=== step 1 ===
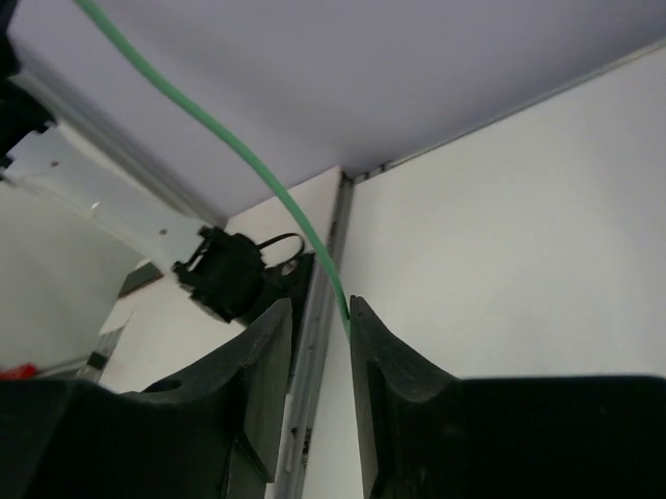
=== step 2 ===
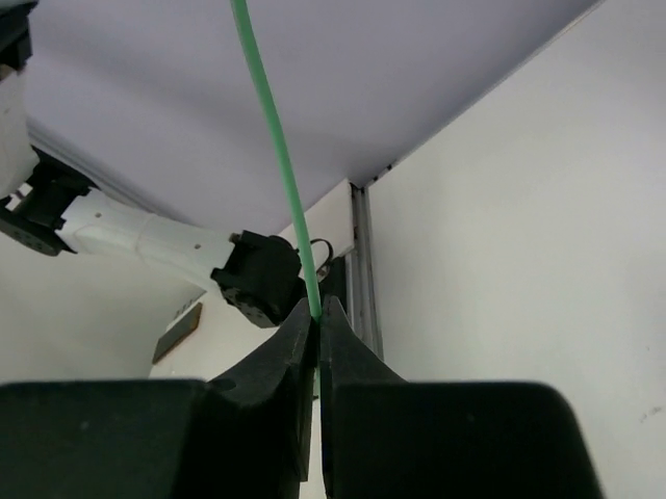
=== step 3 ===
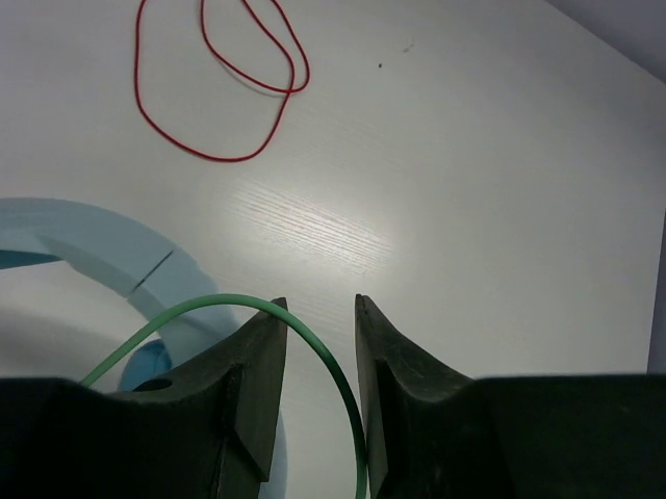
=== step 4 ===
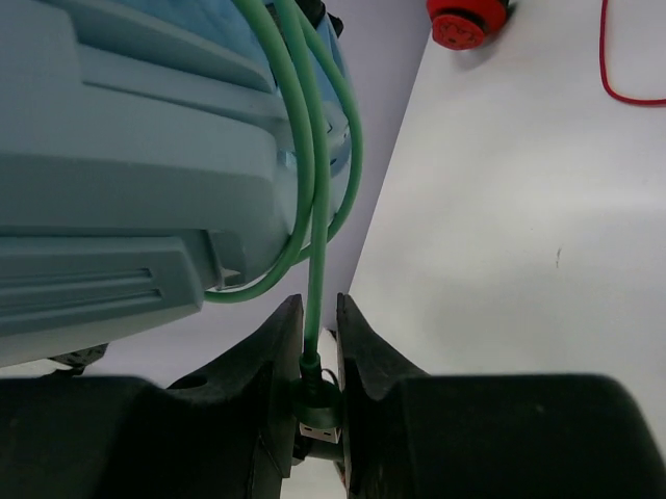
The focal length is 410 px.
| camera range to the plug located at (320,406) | 10.9 centimeters |
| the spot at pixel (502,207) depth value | 36.0 centimeters |
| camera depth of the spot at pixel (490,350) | 32.3 centimeters |
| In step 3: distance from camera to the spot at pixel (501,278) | 47.2 centimeters |
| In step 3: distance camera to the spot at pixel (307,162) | 41.0 centimeters |
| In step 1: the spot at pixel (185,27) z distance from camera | 53.7 centimeters |
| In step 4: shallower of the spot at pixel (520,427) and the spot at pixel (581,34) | the spot at pixel (520,427) |
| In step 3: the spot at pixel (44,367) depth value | 31.4 centimeters |
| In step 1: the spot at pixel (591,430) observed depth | 3.0 centimeters |
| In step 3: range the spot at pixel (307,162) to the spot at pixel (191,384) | 35.5 centimeters |
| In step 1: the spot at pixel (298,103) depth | 59.8 centimeters |
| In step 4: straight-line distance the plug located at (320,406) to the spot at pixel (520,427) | 8.6 centimeters |
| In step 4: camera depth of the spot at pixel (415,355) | 43.5 centimeters |
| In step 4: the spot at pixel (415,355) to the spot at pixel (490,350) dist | 12.3 centimeters |
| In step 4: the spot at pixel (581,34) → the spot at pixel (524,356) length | 25.5 centimeters |
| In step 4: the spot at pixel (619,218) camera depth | 24.3 centimeters |
